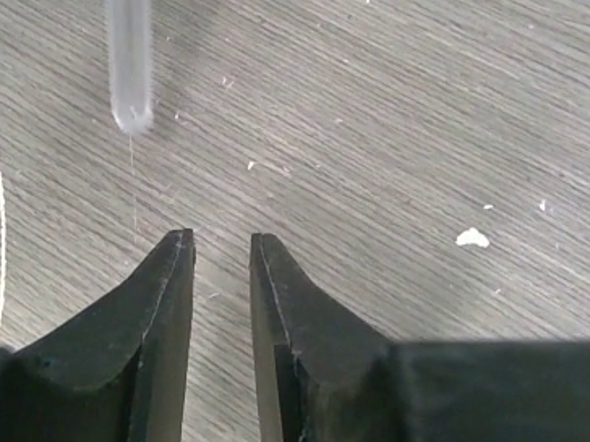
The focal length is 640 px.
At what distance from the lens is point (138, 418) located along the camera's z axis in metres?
0.076

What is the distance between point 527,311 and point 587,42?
0.101 meters

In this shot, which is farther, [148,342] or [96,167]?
[96,167]

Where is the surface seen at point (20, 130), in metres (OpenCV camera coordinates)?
(-0.108, -0.036, 0.240)

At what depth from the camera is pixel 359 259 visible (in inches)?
9.12

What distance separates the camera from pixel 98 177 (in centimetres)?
23.7

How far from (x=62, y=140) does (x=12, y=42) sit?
0.048 meters

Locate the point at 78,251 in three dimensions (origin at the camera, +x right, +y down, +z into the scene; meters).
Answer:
(-0.081, 0.012, 0.234)

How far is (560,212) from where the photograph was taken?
0.232m

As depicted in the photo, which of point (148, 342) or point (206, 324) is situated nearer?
point (148, 342)

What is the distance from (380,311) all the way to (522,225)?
0.058m

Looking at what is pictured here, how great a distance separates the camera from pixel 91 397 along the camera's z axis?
50 mm

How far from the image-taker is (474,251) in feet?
0.759

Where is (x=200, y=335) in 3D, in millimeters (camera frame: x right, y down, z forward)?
(-34, 41, 229)

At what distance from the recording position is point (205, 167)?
0.776ft

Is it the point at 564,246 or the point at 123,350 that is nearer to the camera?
the point at 123,350

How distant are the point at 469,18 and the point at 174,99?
11.6 centimetres

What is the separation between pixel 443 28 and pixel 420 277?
0.308 feet

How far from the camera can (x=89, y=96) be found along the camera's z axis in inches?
9.49

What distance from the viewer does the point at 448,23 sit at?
24.2cm

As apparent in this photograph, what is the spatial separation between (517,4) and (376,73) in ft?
0.194
